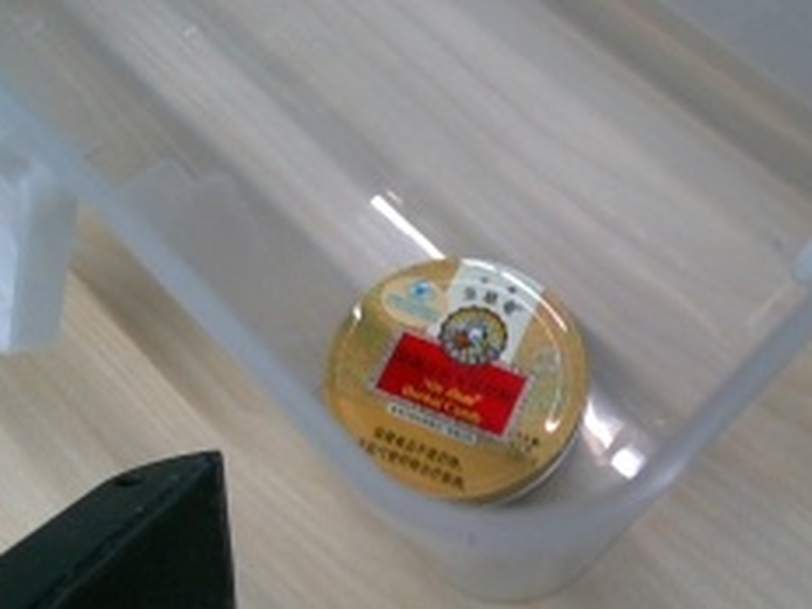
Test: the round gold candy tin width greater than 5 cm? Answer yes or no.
Yes.

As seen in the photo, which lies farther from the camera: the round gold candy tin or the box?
The box.

